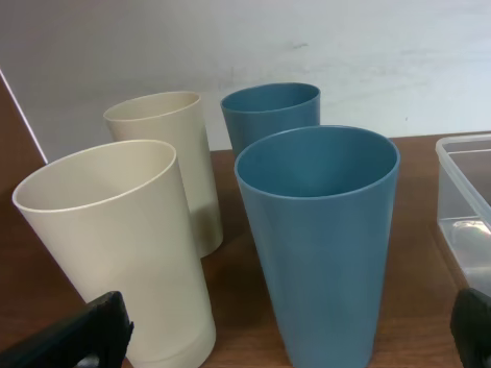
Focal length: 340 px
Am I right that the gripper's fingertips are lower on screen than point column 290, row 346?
no
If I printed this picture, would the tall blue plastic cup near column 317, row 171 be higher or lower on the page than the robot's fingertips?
higher
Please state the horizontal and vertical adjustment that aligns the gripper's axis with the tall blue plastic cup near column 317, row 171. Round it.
right by 0.02 metres / down by 0.02 metres
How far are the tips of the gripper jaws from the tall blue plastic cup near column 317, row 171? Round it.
approximately 0.15 metres
